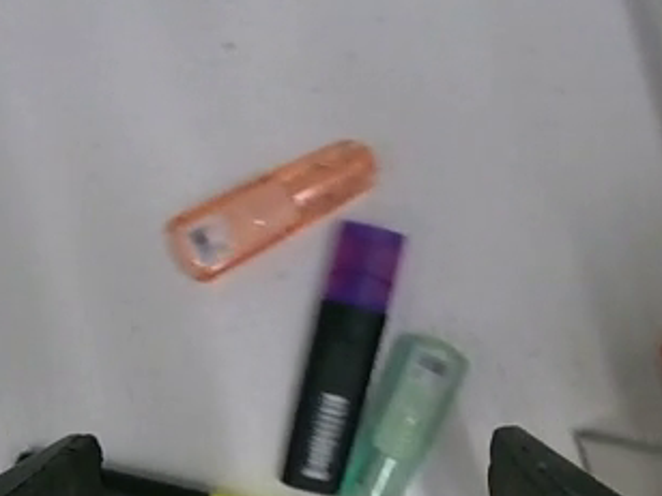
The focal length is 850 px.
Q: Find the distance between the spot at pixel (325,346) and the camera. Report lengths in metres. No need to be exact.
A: Looks like 0.32m.
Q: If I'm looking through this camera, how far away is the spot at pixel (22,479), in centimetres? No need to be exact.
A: Roughly 12cm.
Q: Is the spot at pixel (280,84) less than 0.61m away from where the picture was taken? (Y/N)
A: Y
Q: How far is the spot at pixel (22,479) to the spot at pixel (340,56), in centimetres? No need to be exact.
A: Best guess: 26cm.
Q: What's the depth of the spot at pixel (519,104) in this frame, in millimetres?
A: Approximately 358mm.
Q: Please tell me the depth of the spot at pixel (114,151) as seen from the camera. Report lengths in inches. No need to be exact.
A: I'd say 13in.
